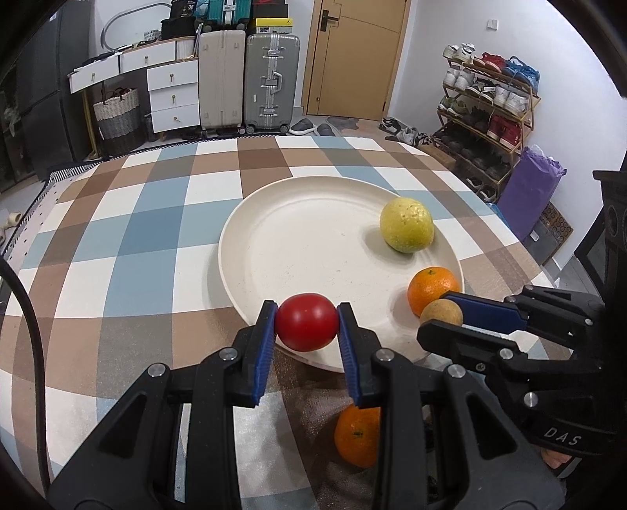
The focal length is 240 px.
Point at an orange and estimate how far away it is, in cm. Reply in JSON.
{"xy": [432, 282], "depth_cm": 15.1}
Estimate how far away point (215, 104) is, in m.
1.412
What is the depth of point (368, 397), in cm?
6.4
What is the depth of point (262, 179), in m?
0.286
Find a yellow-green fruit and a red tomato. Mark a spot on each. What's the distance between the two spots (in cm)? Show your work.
Yellow-green fruit: at (406, 224), depth ~ 19.0 cm
Red tomato: at (308, 321), depth ~ 10.5 cm
Offset across the image ~ 9.8 cm
Depth offset = 19.0 - 10.5 = 8.5 cm
Distance = sqrt(offset across the image**2 + depth offset**2) = sqrt(9.8**2 + 8.5**2) = 13.0 cm
